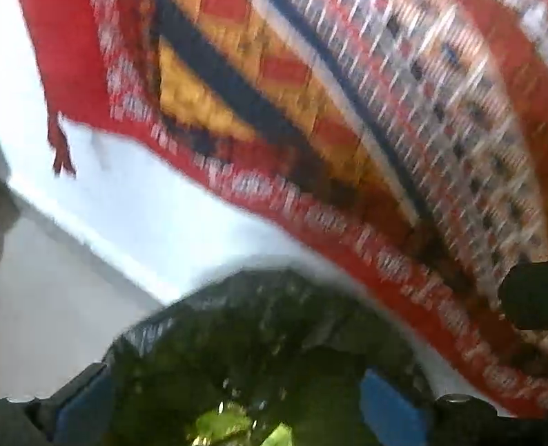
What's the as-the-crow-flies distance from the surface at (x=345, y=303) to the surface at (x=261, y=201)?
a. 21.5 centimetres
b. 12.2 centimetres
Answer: b. 12.2 centimetres
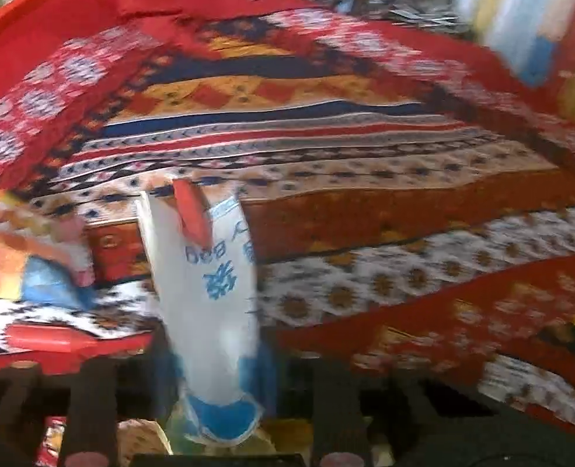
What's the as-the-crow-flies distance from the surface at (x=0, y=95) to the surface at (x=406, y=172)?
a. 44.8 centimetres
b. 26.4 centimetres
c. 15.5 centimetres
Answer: b. 26.4 centimetres
